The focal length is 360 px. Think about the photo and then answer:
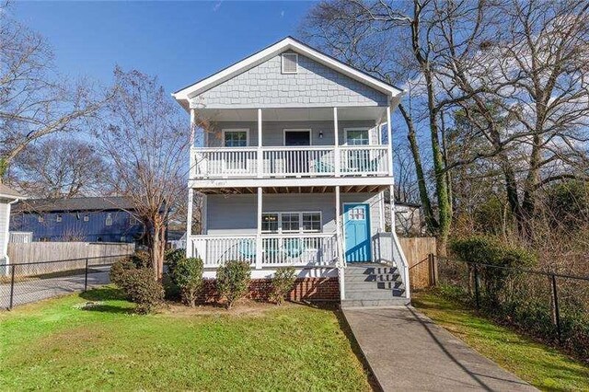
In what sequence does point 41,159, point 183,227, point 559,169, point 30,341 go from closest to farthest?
point 30,341 < point 559,169 < point 41,159 < point 183,227

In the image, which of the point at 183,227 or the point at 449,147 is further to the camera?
the point at 183,227

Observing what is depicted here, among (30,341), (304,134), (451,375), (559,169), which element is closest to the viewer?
(451,375)

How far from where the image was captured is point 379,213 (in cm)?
1417

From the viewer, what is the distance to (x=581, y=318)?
669 centimetres

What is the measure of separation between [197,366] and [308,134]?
34.4ft

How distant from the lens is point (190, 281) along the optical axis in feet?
34.2

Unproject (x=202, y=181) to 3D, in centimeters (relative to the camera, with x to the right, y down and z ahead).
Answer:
(-310, -48, 1221)

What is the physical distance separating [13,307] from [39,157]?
32.2 metres

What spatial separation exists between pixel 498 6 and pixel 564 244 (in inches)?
489

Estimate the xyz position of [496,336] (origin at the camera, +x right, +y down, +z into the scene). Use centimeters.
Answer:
(413, 287, 736)

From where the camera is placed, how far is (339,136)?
14695mm

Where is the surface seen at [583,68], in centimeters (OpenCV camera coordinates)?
(1075, -474, 1338)

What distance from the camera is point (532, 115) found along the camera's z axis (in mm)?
16875

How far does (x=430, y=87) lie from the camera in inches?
784

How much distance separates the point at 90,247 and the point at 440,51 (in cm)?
2486

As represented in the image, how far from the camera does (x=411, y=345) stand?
22.1 feet

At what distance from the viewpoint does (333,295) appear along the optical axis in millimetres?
11484

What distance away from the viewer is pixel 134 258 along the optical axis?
43.3 feet

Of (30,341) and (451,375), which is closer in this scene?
(451,375)

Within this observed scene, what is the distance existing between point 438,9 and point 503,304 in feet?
51.9

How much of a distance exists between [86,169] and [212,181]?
3340cm

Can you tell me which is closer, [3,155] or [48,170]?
[3,155]
